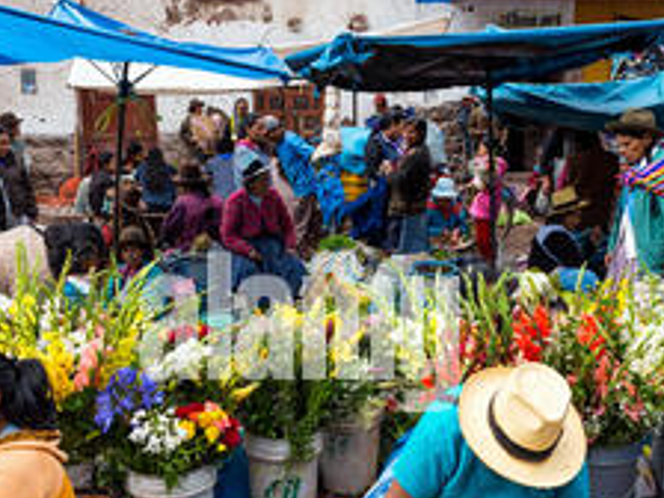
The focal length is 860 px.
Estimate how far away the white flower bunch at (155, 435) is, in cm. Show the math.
Opposite edges: (127, 436), (191, 436)
Actual span: about 27.2 cm
Span in pixels = 191 - 127 = 64 px
Distance = focal length * actual span / span in pixels = 860 * 27.2 / 64 = 365.5 cm
